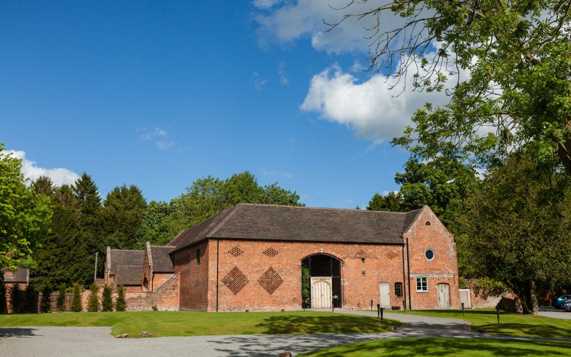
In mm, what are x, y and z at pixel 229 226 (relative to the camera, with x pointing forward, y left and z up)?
(36500, 4286, -3622)

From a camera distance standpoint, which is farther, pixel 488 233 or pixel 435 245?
pixel 435 245

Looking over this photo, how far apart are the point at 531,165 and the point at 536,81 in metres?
16.6

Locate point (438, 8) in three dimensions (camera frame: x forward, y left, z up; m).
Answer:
(15.27, -4.88, 5.41)

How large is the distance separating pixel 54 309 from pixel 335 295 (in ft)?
82.3

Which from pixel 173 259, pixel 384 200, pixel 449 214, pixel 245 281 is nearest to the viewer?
pixel 245 281

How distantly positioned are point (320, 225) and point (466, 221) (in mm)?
12509

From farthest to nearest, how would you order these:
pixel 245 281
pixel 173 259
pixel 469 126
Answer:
pixel 173 259 → pixel 245 281 → pixel 469 126

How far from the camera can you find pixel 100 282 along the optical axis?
54625 millimetres

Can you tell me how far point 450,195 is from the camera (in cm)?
5669

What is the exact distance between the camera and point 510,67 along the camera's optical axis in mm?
14359

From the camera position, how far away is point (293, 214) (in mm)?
40406

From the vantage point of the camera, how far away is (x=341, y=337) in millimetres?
18938

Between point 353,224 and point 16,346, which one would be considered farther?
point 353,224

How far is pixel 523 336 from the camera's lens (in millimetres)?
19375

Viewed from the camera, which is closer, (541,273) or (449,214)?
(541,273)

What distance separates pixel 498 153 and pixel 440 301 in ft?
85.2

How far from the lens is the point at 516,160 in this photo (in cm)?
1967

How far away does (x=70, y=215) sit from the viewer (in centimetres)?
5912

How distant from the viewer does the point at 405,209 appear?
59.7 m

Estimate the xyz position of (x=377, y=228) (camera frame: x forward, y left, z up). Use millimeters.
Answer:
(40812, -7808, -4230)

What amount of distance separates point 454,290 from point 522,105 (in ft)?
96.0

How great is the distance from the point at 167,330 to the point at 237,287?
13.8 metres
